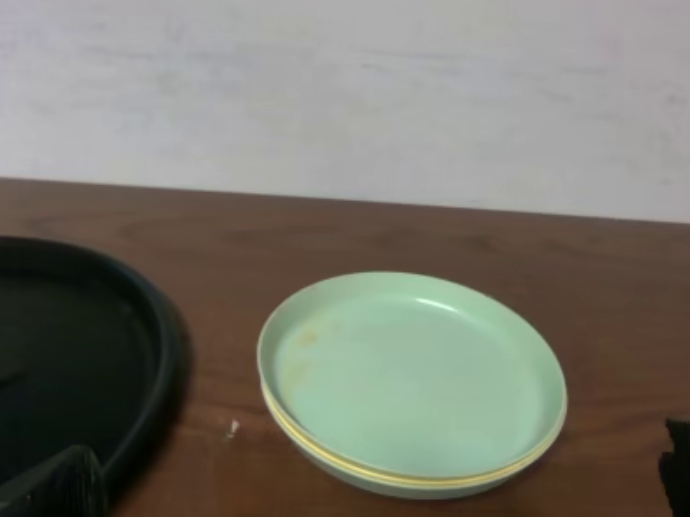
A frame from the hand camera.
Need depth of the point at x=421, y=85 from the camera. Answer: Somewhere near 563 mm.
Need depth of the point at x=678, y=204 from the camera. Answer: Somewhere near 609 mm.
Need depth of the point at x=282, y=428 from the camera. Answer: Somewhere near 303 mm.
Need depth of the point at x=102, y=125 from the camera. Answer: Somewhere near 602 mm.
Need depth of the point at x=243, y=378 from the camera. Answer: Somewhere near 366 mm.
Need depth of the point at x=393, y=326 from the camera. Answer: Somewhere near 407 mm.
